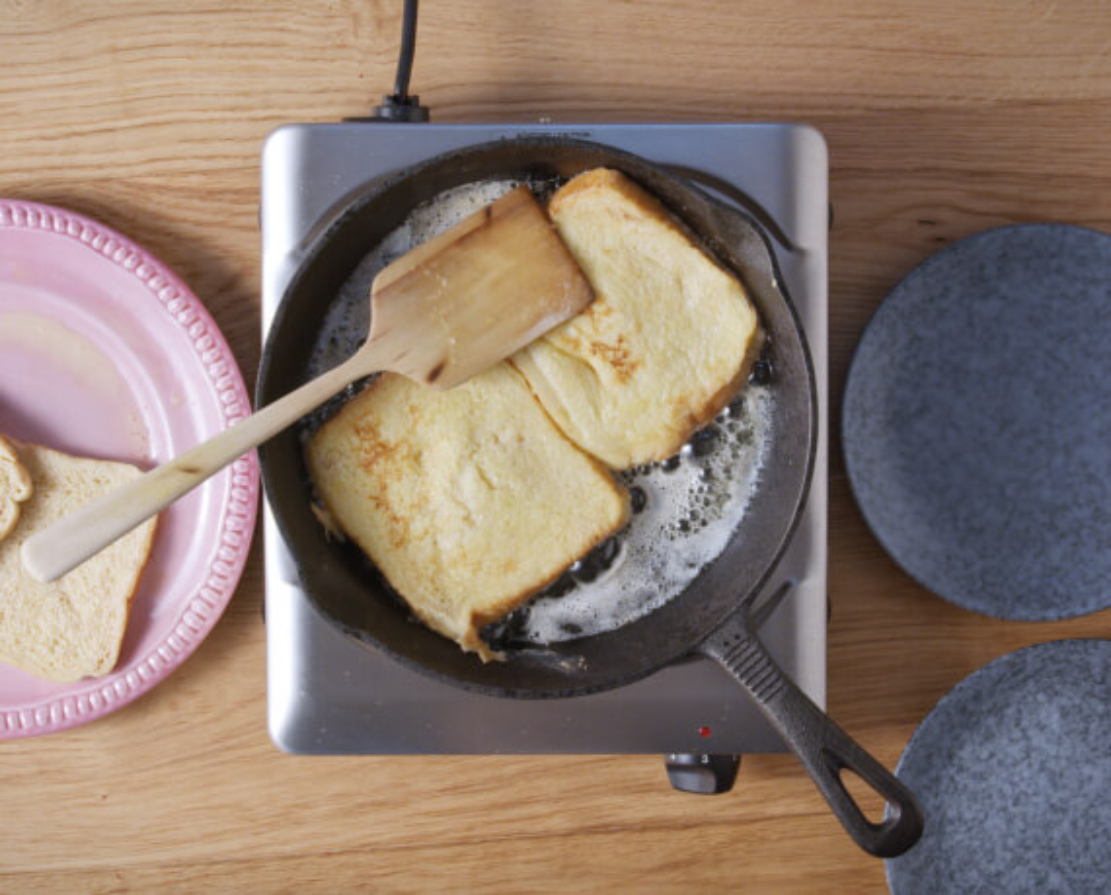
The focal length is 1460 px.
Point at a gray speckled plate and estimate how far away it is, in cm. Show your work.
Position in the image: (991, 424)
Endpoints: (991, 615), (995, 233)
Span in the image = sqrt((995 - 991)^2 + (615 - 233)^2) = 382 px
Real span: about 19.8 cm
Distance = focal length * real span / span in the image = 1460 * 19.8 / 382 = 75.7 cm
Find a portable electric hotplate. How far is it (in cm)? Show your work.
Position in the image: (636, 712)
Endpoints: (513, 747), (607, 127)
Span in the image = sqrt((607 - 513)^2 + (747 - 127)^2) = 627 px
Real span: about 31.2 cm
Distance = focal length * real span / span in the image = 1460 * 31.2 / 627 = 72.7 cm
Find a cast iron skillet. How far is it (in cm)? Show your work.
Position in the image: (685, 611)
Endpoints: (334, 219), (913, 839)
Span in the image = sqrt((913 - 334)^2 + (839 - 219)^2) = 848 px
Real span: about 39.2 cm
Distance = focal length * real span / span in the image = 1460 * 39.2 / 848 = 67.5 cm
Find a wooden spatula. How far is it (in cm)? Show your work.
Position in the image: (406, 336)
Endpoints: (28, 570), (562, 242)
Span in the image = sqrt((562 - 28)^2 + (570 - 242)^2) = 627 px
Real span: about 28.2 cm
Distance = focal length * real span / span in the image = 1460 * 28.2 / 627 = 65.7 cm
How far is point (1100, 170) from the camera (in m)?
0.781
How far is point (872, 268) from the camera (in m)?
0.776
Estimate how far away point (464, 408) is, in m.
0.685
